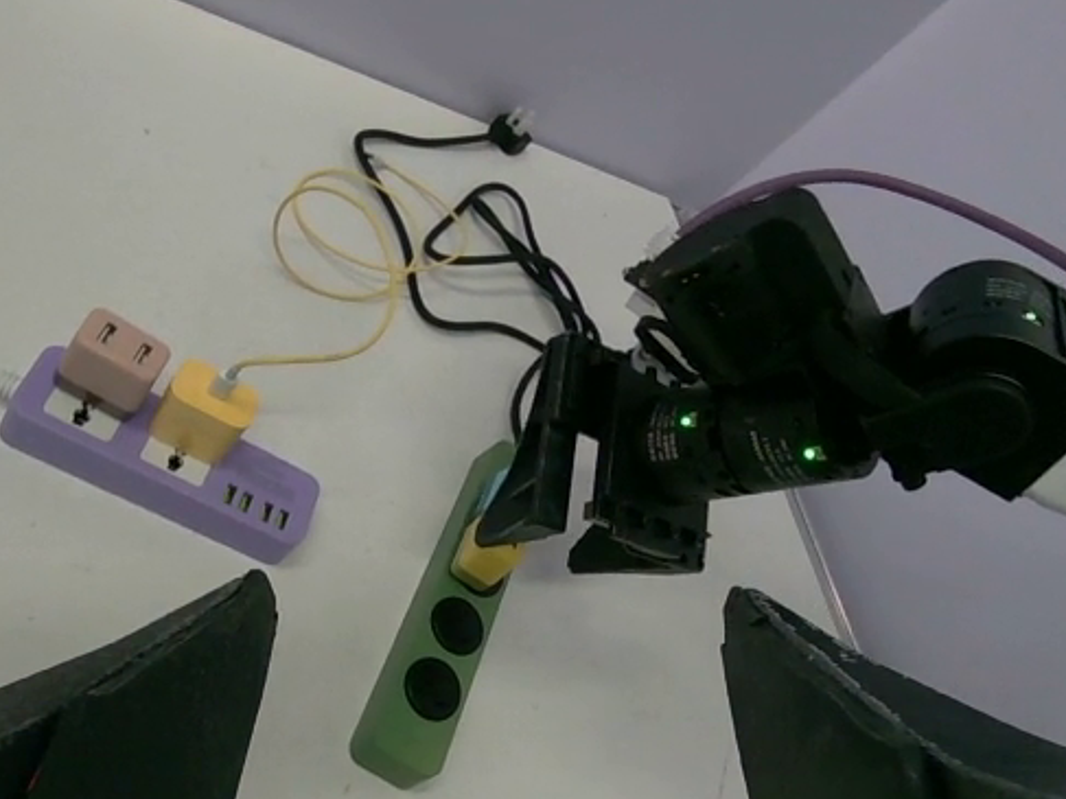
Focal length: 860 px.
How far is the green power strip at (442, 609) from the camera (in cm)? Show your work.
True span ≈ 4.9 cm
Endpoints: (415, 598), (489, 630)
Apparent span = √((489 - 415)² + (630 - 598)²) = 81 px
Depth = focal length · true span / apparent span = 860 · 4.9 / 81 = 52.0 cm
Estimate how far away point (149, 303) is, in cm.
51.6
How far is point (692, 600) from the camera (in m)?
0.716
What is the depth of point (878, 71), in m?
0.902
